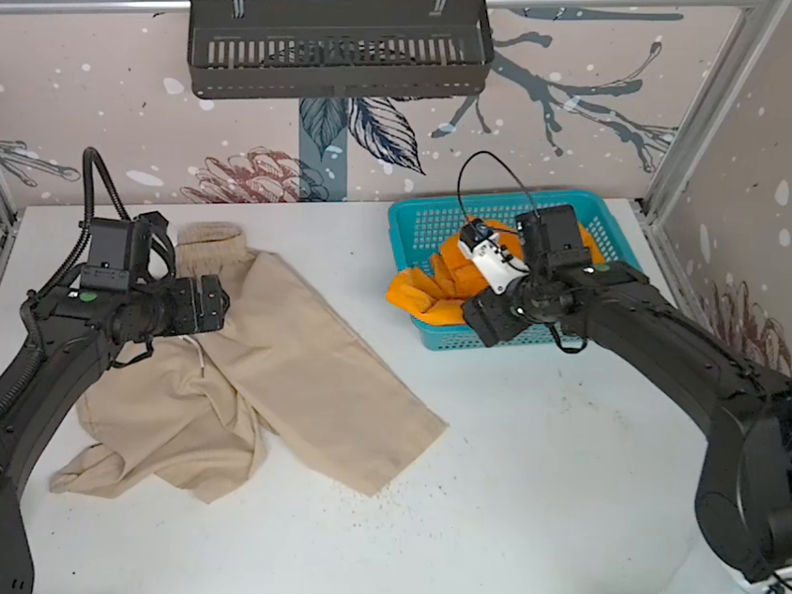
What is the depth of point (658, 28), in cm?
100.4
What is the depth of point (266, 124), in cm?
113.7
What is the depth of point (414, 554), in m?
0.848
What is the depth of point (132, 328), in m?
0.664
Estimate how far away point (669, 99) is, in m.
1.092
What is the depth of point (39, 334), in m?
0.586
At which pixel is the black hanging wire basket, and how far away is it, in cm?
(235, 53), 95.1 cm
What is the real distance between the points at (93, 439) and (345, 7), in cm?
68.2
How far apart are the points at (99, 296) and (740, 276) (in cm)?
94.1
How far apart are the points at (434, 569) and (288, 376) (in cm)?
31.7
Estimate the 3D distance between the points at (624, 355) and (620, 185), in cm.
69.7
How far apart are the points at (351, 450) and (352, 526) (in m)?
0.094
